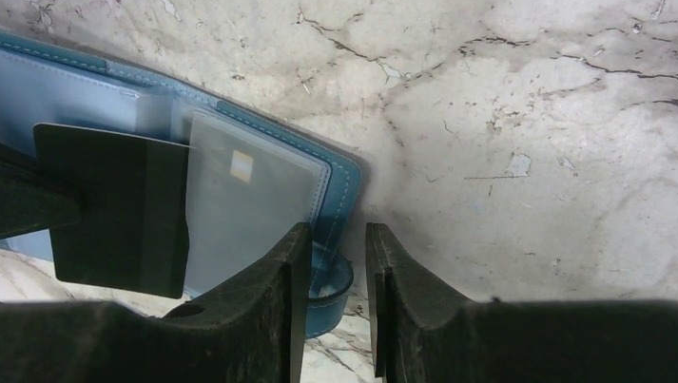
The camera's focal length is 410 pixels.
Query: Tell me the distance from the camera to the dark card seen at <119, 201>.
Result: Close to 0.163 m.
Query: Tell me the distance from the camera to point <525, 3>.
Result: Close to 0.104 m.
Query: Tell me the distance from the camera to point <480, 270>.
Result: Close to 0.145 m.
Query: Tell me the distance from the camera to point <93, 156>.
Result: Close to 0.152 m.
